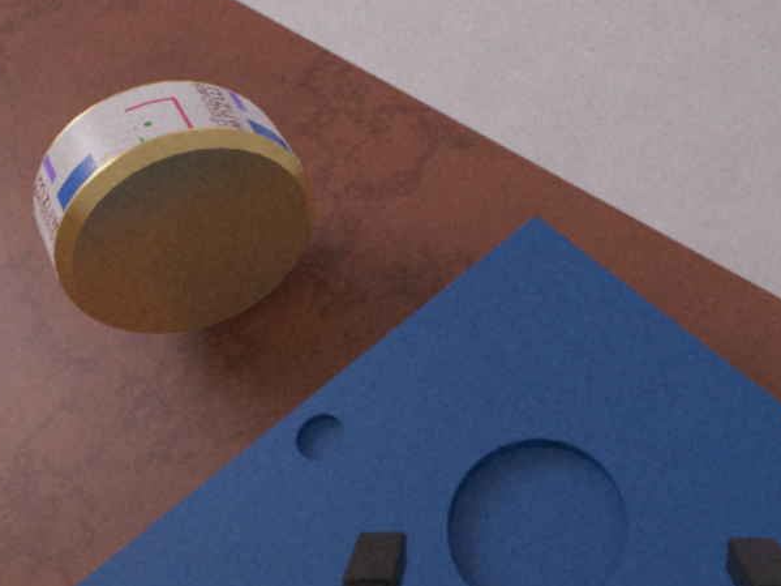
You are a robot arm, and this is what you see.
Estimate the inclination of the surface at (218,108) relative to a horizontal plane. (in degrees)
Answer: ~40°
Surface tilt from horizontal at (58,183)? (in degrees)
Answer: ~34°
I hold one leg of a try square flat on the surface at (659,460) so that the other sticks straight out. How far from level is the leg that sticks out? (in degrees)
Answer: ~90°
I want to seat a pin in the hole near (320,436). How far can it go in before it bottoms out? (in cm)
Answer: ~0.3 cm
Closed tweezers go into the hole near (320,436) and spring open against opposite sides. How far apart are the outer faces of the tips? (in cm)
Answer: ~1.3 cm
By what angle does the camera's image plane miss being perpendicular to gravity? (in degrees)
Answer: ~37°
